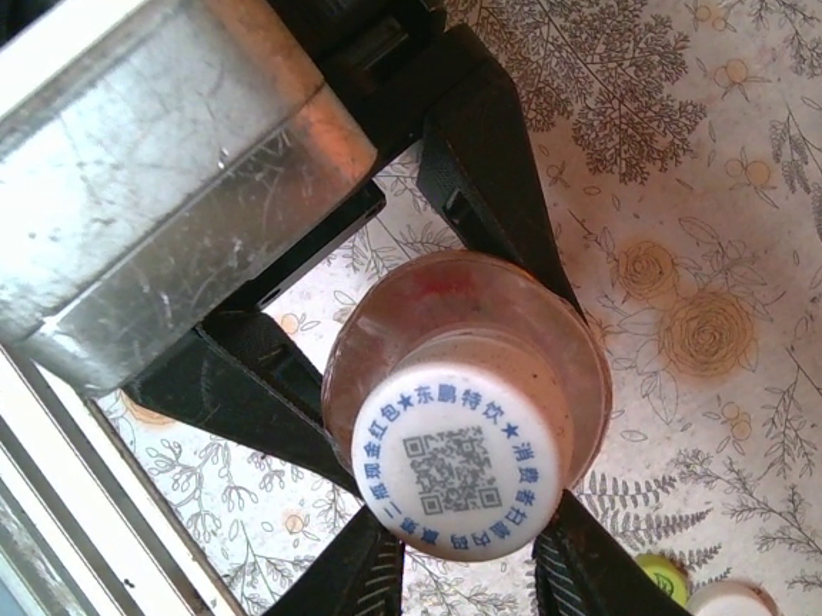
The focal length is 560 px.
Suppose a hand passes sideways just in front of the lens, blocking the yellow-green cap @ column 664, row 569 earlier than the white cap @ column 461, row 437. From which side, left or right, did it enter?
right
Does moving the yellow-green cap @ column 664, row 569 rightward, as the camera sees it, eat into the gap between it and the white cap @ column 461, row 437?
no
